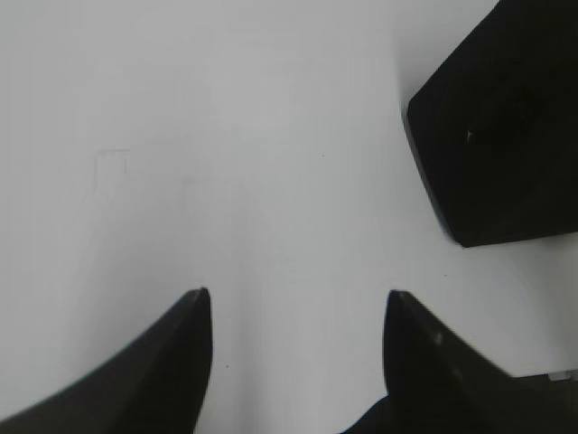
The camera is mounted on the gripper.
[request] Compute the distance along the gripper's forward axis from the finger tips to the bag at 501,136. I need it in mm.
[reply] Estimated 219 mm.
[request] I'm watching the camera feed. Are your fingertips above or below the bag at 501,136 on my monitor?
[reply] In the photo, the fingertips are below the bag at 501,136.
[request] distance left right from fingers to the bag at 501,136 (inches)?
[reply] It comes to 5.8 in right.
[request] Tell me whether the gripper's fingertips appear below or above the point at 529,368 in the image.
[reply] The gripper's fingertips appear above the point at 529,368 in the image.
